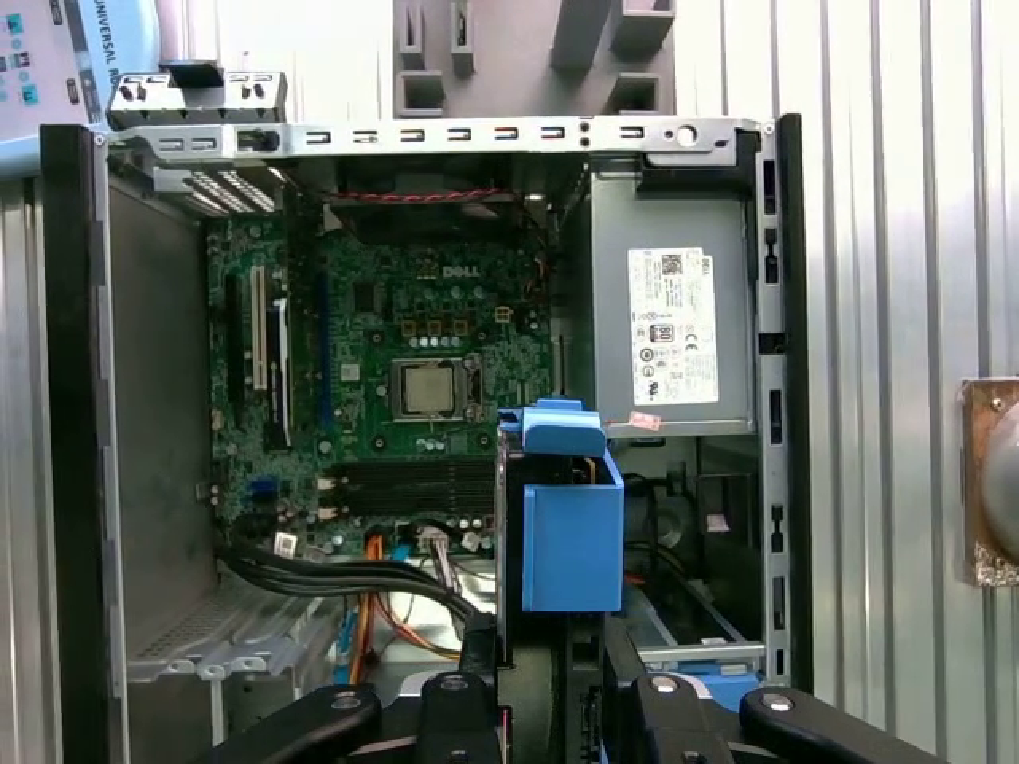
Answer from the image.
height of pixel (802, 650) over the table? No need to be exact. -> 17 centimetres
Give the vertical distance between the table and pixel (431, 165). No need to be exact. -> 16 centimetres
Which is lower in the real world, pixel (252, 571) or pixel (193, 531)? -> Pixel (193, 531)
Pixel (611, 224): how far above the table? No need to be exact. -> 15 centimetres
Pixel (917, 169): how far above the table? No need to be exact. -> 0 centimetres
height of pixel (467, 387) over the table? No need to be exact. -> 2 centimetres
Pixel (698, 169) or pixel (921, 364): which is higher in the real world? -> Pixel (698, 169)
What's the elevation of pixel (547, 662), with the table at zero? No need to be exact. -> 34 centimetres
